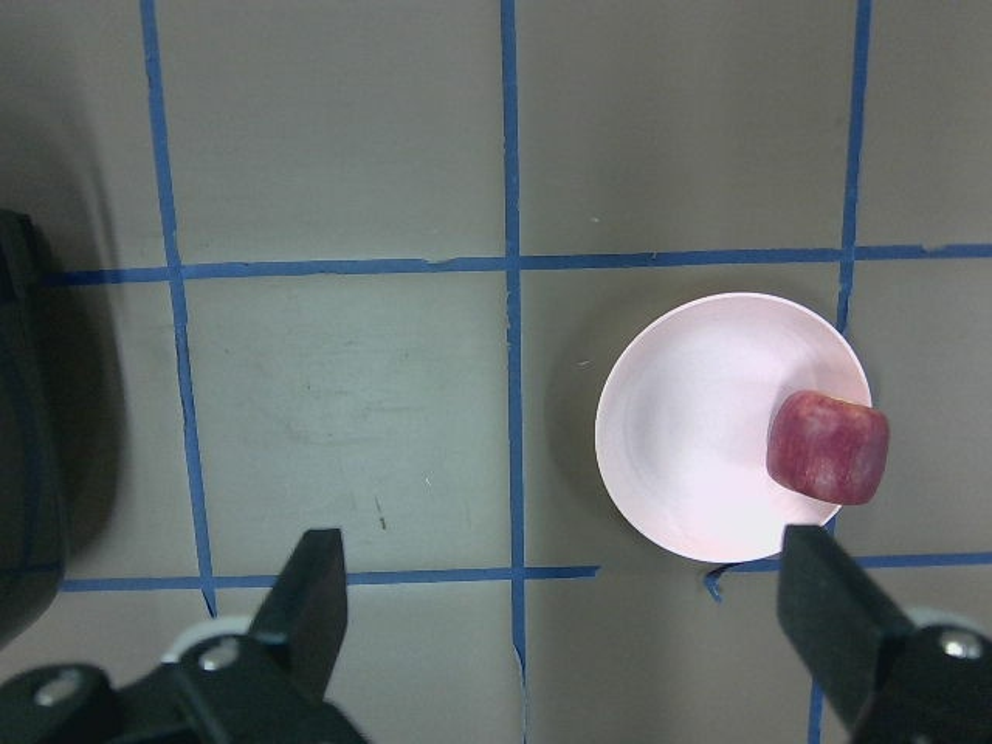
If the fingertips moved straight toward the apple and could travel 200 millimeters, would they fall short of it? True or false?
True.
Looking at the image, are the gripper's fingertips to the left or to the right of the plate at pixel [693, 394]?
left
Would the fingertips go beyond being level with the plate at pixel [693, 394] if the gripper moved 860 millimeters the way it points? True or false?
True.
